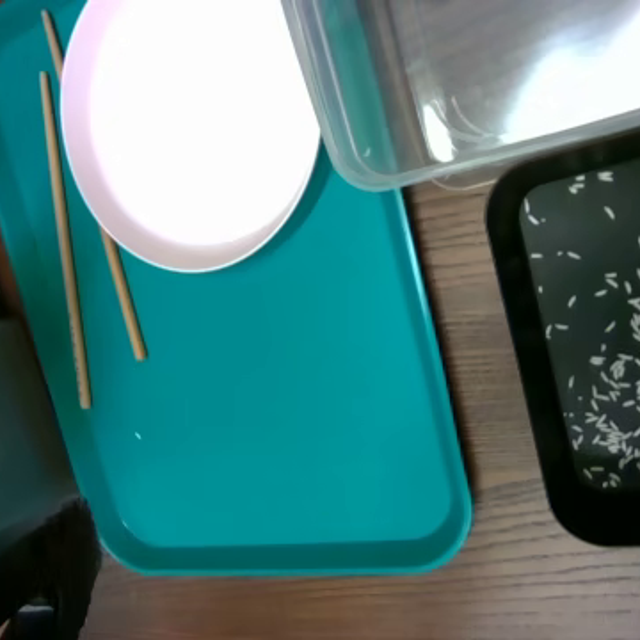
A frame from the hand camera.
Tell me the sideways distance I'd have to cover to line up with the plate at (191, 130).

left by 11.3 cm

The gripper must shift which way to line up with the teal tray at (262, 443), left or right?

left

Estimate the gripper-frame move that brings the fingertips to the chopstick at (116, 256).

left by 17.8 cm, down by 5.6 cm, forward by 30.6 cm

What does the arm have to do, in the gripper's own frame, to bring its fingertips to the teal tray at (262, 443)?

left by 7.4 cm, down by 16.5 cm, forward by 24.3 cm

